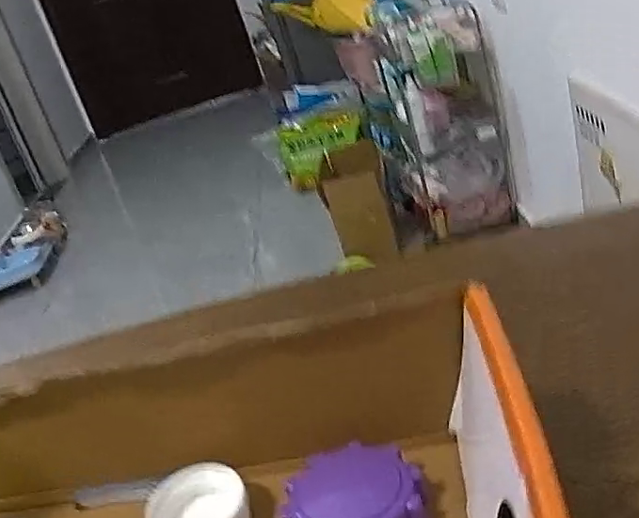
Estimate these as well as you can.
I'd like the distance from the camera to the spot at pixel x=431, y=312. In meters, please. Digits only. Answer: 0.253
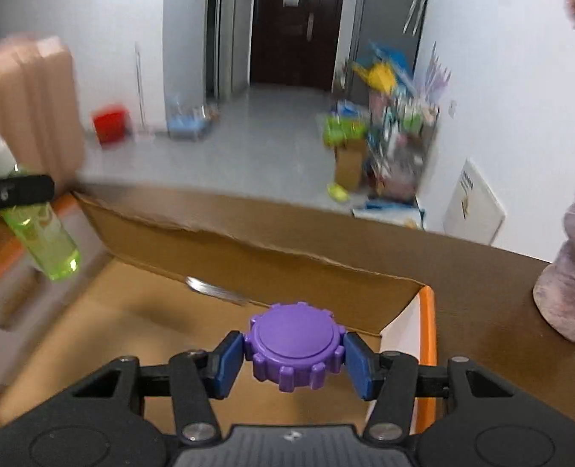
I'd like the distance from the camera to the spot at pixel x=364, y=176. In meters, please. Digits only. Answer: 2.076
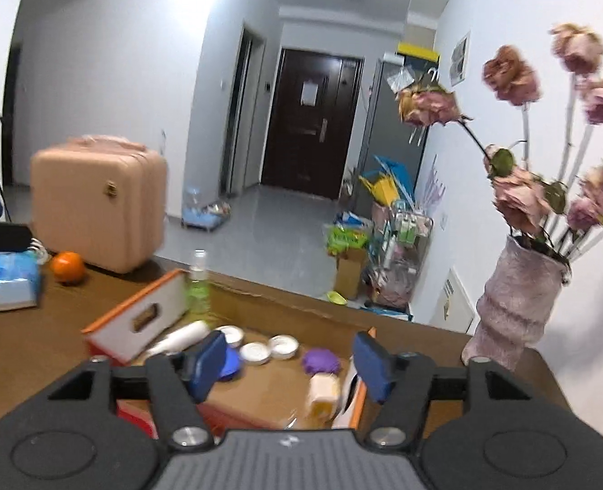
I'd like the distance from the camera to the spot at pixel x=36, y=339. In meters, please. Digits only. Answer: 0.380
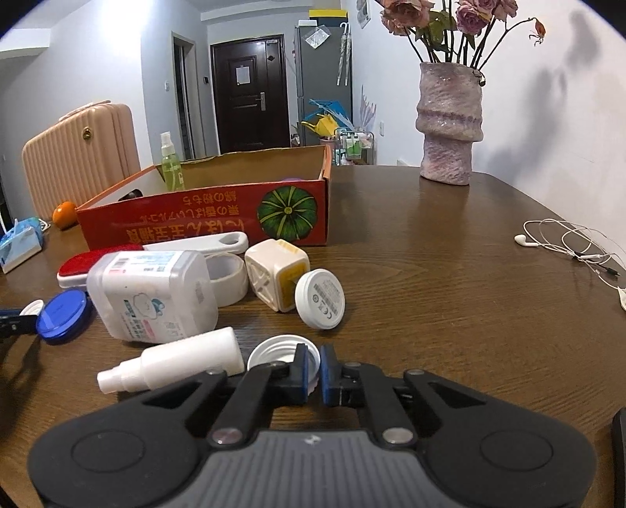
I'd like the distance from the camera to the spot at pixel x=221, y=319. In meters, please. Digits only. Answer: 0.214
